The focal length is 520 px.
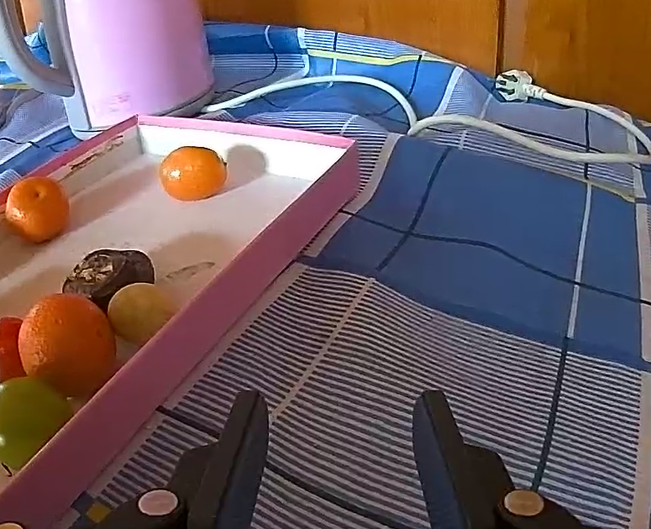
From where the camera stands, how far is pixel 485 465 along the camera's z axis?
0.087 m

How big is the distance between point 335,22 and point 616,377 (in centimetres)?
45.6

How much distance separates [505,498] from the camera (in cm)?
7.6

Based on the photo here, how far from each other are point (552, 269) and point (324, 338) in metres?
0.126

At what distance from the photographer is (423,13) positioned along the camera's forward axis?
465 mm

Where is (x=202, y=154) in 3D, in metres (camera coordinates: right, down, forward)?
(-0.073, -0.065, 0.295)

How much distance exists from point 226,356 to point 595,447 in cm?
14.8

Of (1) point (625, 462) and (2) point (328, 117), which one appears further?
(2) point (328, 117)

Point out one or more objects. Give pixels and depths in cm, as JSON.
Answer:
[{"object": "tray", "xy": [217, 302], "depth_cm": 19.9}]

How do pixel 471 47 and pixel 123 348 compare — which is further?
pixel 471 47

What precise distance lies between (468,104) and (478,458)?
381 millimetres

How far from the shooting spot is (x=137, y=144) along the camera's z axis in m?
0.373

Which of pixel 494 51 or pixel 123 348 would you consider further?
pixel 494 51

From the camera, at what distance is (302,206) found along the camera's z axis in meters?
0.247

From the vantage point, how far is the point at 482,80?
0.458m

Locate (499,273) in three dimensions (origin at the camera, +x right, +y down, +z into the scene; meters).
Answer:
(0.087, 0.004, 0.248)

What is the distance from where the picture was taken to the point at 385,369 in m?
0.200

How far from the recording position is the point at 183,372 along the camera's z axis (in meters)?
0.189
